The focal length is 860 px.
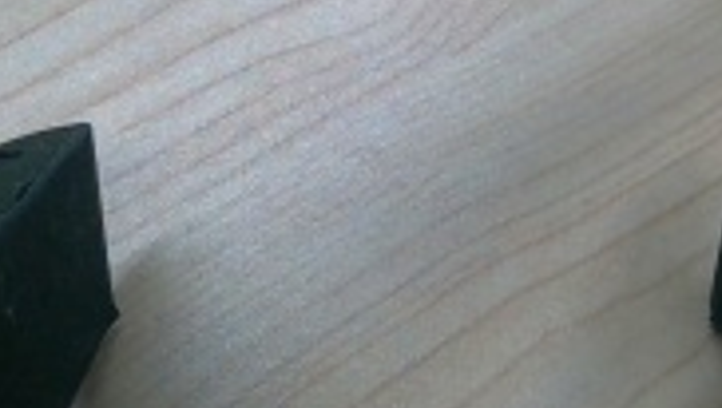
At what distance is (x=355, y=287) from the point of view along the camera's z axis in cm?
10.4

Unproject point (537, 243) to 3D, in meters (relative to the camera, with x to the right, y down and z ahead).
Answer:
(0.022, 0.005, 0.107)

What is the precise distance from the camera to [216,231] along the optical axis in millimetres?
106

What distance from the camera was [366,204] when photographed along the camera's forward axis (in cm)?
10.8

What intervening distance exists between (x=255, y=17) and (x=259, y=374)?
0.164 feet

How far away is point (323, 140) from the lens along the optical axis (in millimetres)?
112

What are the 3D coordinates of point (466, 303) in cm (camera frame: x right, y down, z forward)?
(1.3, 1.2, 10.3)

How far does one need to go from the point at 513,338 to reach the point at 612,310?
1.3 centimetres

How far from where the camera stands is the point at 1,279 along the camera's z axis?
0.229 ft

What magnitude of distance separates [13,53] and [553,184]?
0.07 meters

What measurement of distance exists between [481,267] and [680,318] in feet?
0.08

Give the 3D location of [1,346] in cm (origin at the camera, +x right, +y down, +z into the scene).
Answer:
(-2.9, 1.2, 6.9)

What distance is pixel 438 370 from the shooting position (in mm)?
100

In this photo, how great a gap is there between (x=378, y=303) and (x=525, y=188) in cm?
2.4

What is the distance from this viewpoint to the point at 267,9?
0.394 feet

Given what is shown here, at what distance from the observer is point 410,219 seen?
10.7cm

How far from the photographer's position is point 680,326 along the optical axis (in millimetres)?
102

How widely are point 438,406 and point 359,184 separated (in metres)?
0.03
